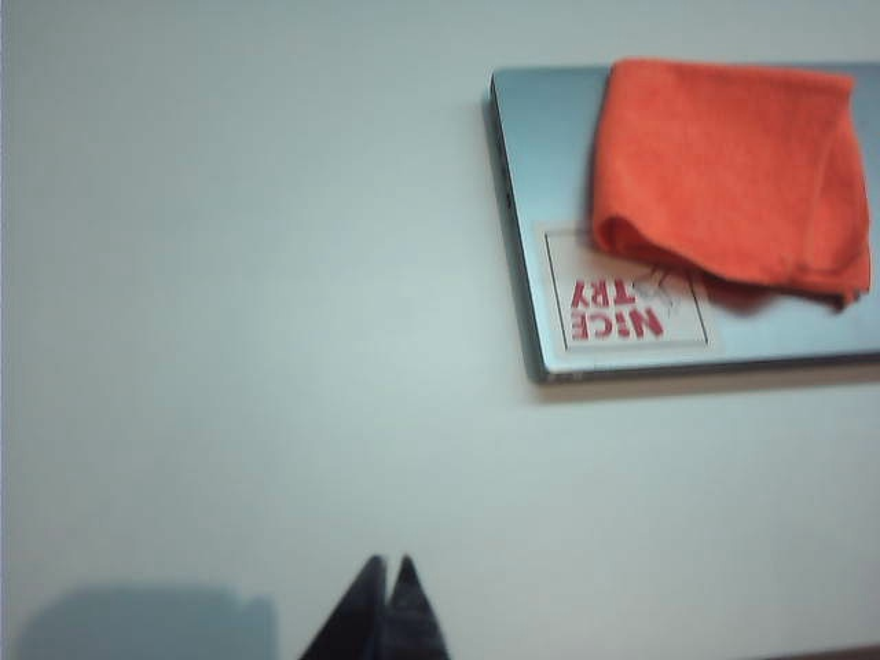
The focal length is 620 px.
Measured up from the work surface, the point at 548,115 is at 23 mm.
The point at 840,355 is 18 mm above the work surface.
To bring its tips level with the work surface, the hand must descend 204 mm.
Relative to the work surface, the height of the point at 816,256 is 35 mm.
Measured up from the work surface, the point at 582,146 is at 22 mm.
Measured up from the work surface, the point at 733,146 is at 39 mm.
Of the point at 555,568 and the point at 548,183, the point at 548,183 is higher.
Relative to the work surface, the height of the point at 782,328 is 20 mm.
